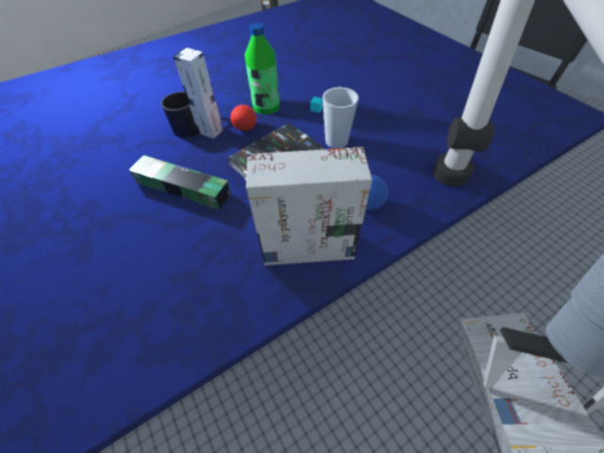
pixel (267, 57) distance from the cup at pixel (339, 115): 221 millimeters
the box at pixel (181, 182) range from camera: 626 millimeters
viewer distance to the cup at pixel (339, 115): 655 millimeters
